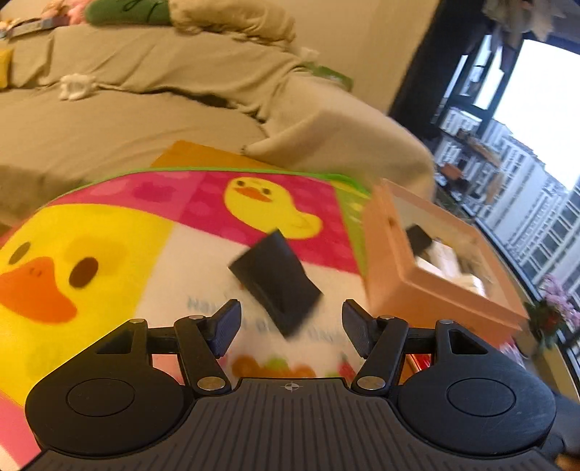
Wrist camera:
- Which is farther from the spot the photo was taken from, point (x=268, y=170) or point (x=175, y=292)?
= point (x=268, y=170)
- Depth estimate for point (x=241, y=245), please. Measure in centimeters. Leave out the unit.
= 24.9
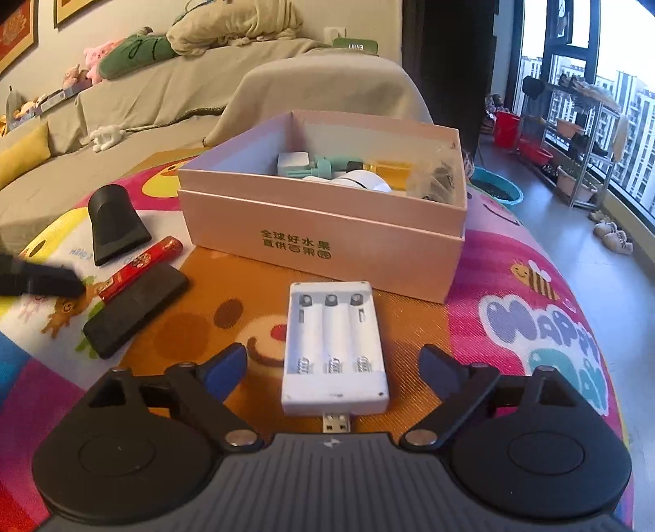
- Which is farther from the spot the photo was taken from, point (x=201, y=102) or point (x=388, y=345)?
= point (x=201, y=102)
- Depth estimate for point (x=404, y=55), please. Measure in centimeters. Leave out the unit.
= 59.3
